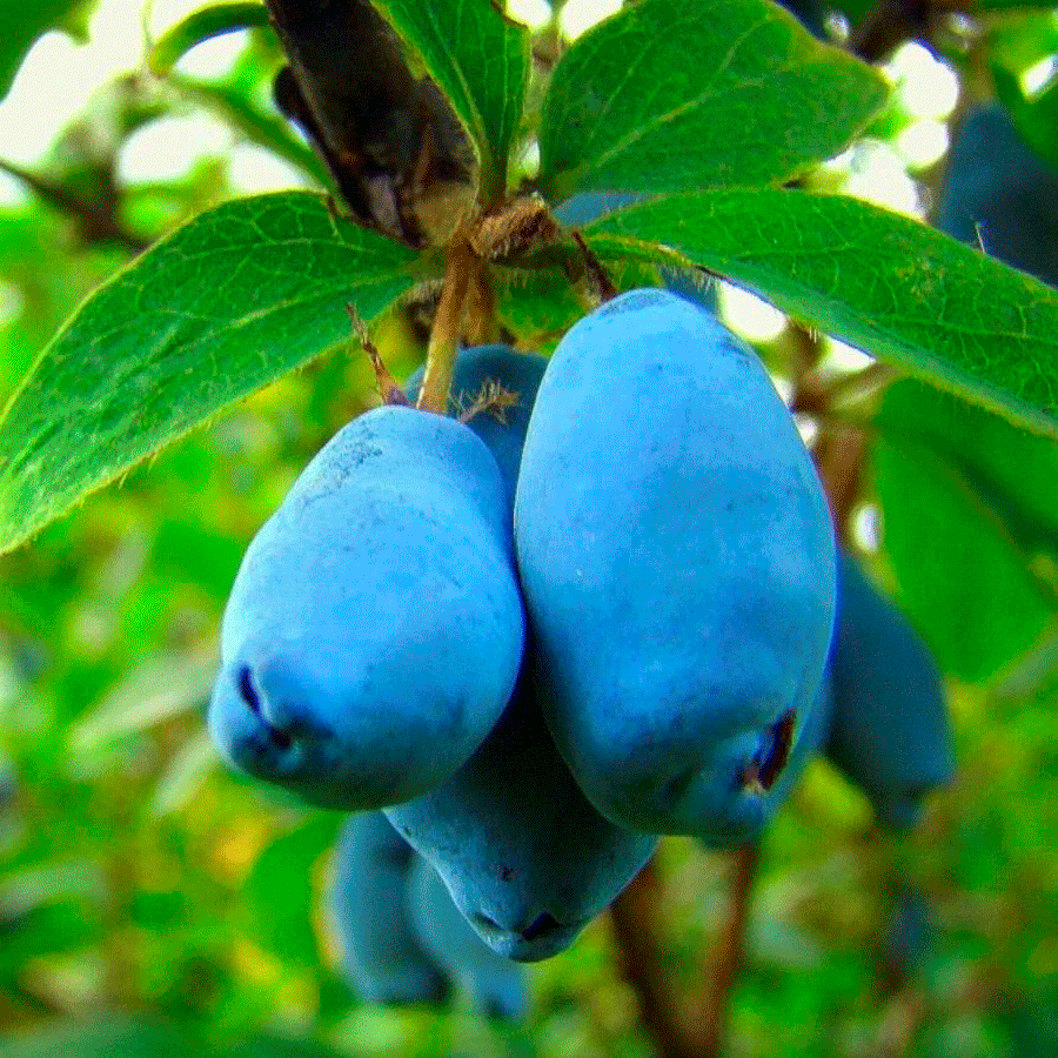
**Say the depth of the pale blue fruit at <670, 567>.
[a] 14.1 cm
[b] 7.6 cm**
b

**Determine the physical width of the pale blue fruit at <670, 567>.**
1.1 cm

**Okay, and how long is the pale blue fruit at <670, 567>?**
2.0 cm

